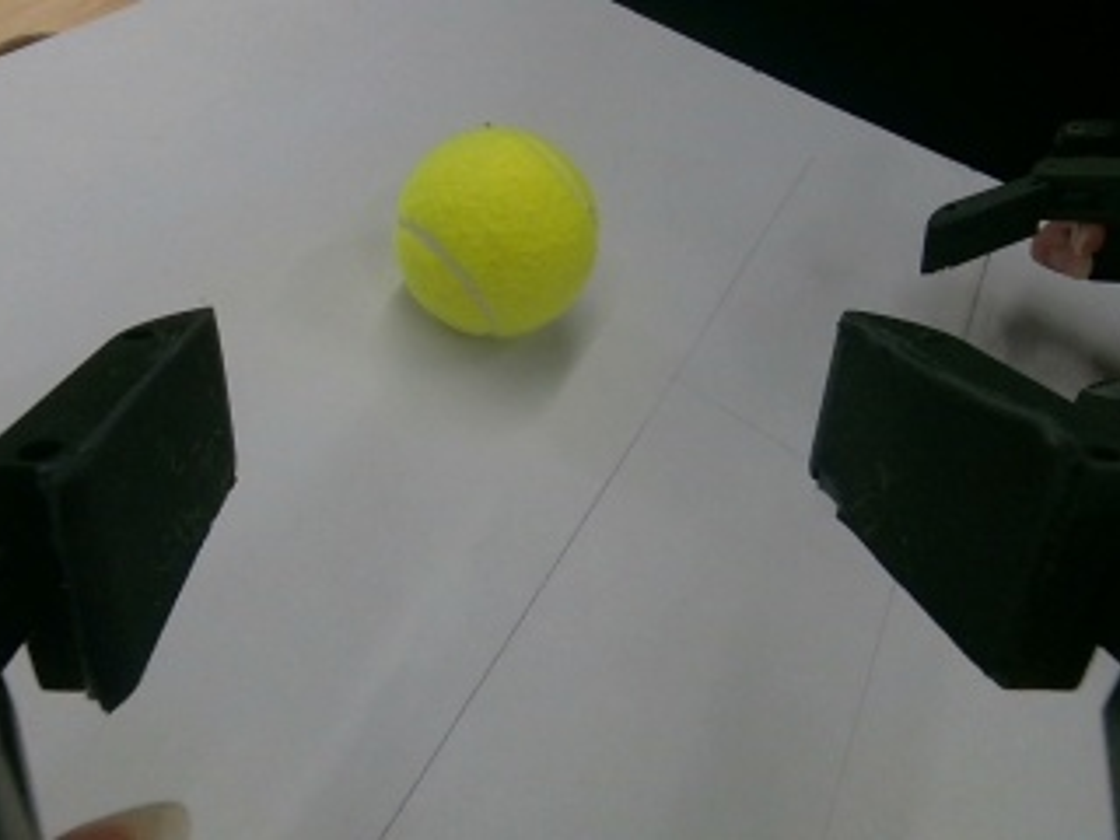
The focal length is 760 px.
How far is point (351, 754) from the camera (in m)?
0.178
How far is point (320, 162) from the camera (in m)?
0.310
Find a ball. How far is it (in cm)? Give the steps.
Pixel: (498, 232)
Edge pixels: (497, 127), (497, 337)
Span in pixels = 337 - 127 = 210 px
True span: about 6.4 cm
Distance = focal length * true span / span in pixels = 760 * 6.4 / 210 = 23.2 cm
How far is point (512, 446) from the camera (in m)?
0.241
